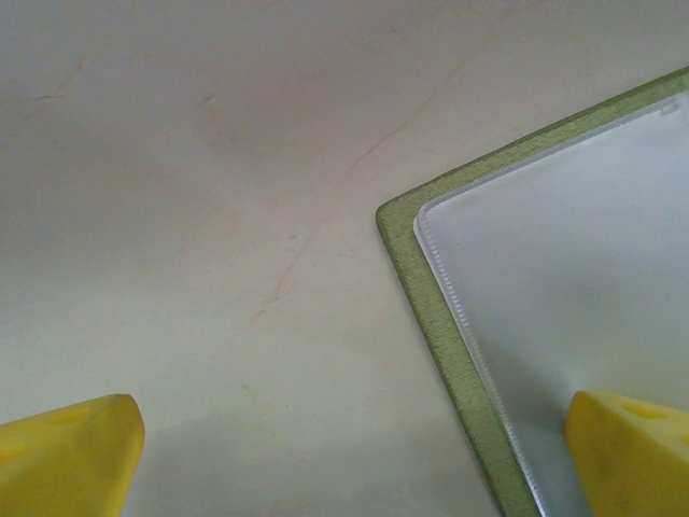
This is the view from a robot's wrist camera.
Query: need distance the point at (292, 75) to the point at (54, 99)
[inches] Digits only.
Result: 2.9
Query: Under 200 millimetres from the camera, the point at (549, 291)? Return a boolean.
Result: true
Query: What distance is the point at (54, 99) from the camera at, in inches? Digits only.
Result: 4.9
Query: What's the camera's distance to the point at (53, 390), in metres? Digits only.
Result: 0.126
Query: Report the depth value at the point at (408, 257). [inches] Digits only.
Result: 4.2
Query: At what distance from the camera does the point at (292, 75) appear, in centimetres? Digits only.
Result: 11.2
